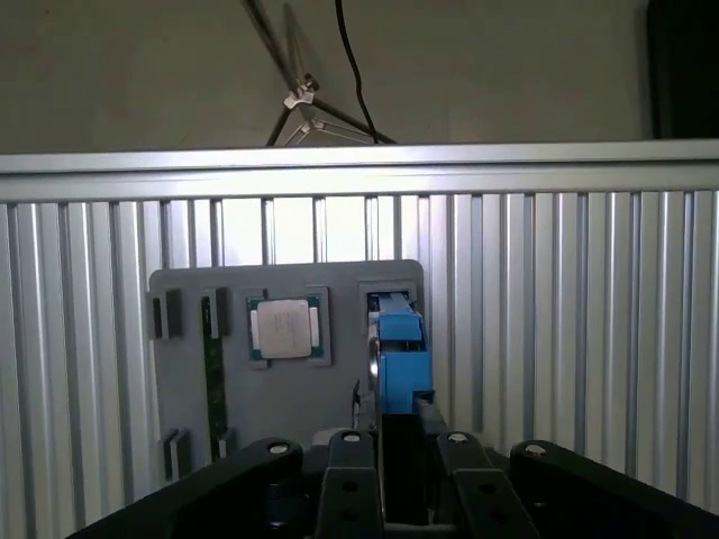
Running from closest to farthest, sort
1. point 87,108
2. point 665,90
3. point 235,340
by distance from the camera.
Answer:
point 235,340
point 665,90
point 87,108

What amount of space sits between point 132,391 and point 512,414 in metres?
0.294

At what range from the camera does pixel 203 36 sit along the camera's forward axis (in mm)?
1158

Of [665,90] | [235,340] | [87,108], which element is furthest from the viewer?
[87,108]

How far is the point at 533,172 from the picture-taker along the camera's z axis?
336mm

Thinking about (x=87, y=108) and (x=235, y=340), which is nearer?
(x=235, y=340)

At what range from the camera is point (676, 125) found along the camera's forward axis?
104.3cm

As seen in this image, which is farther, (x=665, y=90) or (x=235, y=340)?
(x=665, y=90)

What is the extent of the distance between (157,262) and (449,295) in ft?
0.733

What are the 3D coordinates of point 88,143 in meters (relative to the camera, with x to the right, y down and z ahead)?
(-0.717, -0.352, 1.167)

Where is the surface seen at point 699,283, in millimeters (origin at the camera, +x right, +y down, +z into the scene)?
(261, 6, 337)

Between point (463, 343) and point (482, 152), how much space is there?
14.5cm

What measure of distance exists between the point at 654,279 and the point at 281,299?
284 mm

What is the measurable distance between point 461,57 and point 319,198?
981 millimetres

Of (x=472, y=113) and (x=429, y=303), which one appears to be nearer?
(x=429, y=303)

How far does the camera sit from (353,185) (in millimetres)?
335

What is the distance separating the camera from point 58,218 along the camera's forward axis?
1.109 feet

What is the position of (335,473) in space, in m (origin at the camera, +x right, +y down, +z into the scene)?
(-0.005, 0.040, 0.091)

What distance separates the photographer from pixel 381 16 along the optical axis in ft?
3.697

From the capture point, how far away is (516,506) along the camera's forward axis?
0.080 meters

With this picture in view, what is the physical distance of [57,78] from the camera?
1.165 m

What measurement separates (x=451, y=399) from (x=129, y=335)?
0.251m

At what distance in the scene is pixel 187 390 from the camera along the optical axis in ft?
1.091
